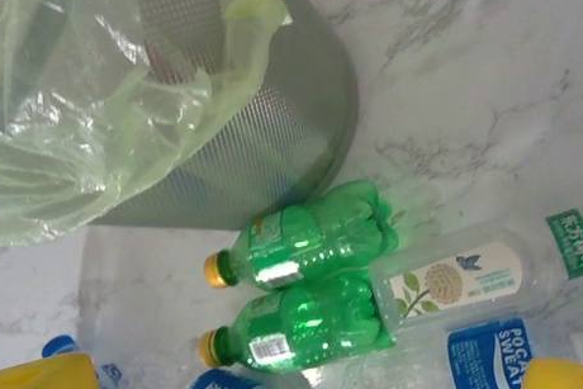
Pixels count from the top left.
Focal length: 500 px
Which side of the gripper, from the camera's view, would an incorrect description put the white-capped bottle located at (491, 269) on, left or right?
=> left
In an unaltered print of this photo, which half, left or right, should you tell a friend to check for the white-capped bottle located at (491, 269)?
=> right
